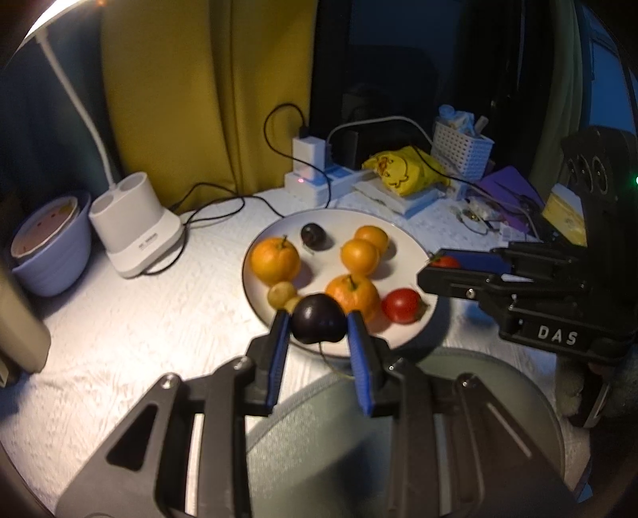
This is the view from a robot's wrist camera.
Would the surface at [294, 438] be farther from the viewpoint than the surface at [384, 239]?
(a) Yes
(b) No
(b) No

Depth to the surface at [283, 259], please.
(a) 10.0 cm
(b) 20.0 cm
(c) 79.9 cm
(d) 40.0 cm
(b) 20.0 cm

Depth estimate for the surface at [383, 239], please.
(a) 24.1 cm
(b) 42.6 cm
(a) 24.1 cm

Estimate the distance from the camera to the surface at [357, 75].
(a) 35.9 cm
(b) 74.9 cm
(a) 35.9 cm

